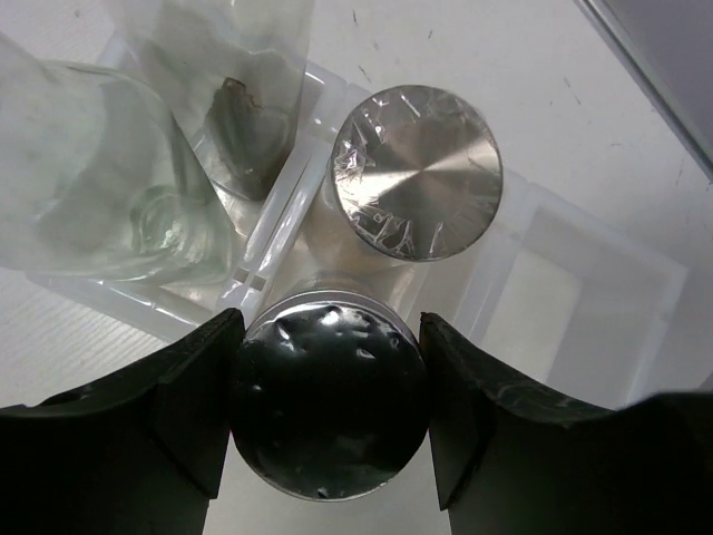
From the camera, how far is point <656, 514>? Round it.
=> It's roughly 4 cm from the lens.
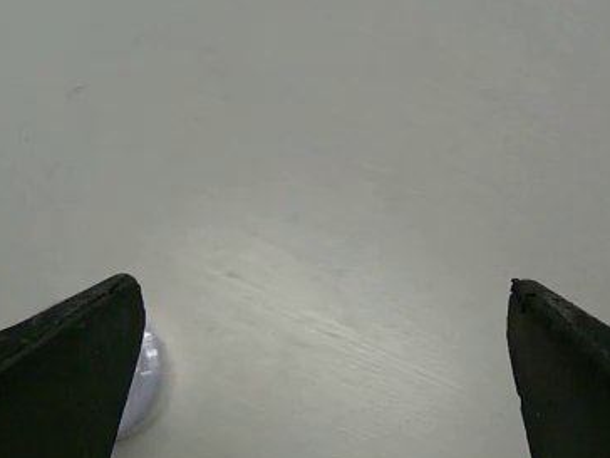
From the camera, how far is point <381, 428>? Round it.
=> It's roughly 38 cm from the lens.
